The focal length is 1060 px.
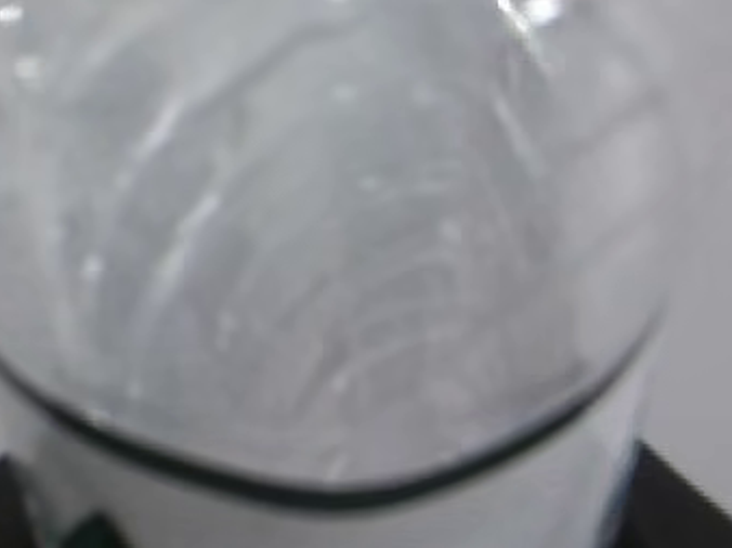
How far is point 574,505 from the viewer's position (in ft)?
0.30

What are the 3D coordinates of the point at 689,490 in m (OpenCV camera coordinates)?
(0.026, 0.017, 0.089)

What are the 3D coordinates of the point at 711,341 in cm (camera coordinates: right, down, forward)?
(9.6, 1.8, 30.2)

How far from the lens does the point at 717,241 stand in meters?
0.31

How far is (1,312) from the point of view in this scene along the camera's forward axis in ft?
0.79

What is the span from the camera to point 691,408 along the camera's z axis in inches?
11.76

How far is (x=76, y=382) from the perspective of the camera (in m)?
0.24

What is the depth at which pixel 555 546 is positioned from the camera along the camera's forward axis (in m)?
0.10

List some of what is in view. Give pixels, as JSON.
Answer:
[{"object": "bottle", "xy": [325, 258]}]

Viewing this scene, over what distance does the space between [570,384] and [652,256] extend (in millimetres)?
46

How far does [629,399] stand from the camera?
0.978 ft

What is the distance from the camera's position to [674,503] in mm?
89
